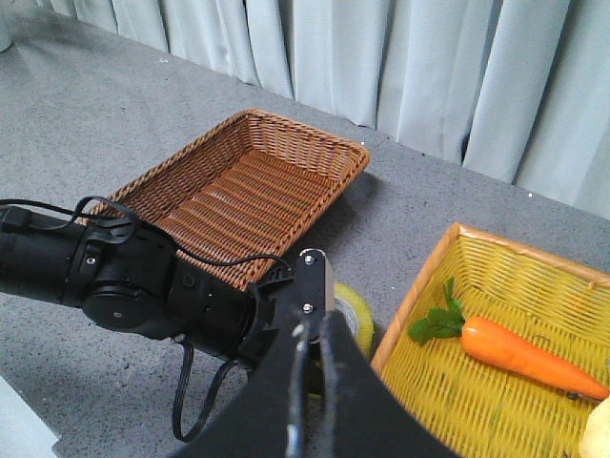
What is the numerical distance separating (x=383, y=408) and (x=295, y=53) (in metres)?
0.801

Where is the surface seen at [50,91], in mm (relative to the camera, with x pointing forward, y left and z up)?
(934, 513, 253)

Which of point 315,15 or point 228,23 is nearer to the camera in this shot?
point 315,15

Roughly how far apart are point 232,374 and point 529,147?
1.626 feet

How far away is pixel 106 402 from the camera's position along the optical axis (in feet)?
1.545

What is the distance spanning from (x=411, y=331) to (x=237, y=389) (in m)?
0.185

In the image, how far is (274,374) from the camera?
0.084 meters

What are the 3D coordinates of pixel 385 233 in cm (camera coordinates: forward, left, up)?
(62.6, -10.3, -1.9)

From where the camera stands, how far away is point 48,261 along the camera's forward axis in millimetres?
290

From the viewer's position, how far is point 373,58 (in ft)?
2.368

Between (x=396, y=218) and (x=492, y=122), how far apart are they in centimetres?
18.6

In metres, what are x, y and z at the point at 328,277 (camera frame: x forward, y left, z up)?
(0.347, -0.015, -0.043)

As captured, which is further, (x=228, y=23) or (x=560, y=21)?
(x=228, y=23)

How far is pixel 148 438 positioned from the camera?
444 millimetres

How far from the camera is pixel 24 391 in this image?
48.1 cm

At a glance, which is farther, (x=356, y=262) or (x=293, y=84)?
(x=293, y=84)

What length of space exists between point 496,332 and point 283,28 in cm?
59.6

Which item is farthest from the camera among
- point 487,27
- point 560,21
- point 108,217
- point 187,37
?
point 187,37

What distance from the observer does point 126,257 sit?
12.00 inches

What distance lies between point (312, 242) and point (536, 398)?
305mm

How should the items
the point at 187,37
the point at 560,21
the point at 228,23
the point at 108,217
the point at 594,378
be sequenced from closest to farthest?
1. the point at 108,217
2. the point at 594,378
3. the point at 560,21
4. the point at 228,23
5. the point at 187,37

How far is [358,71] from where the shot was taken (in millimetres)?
749

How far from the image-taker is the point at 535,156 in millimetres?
656
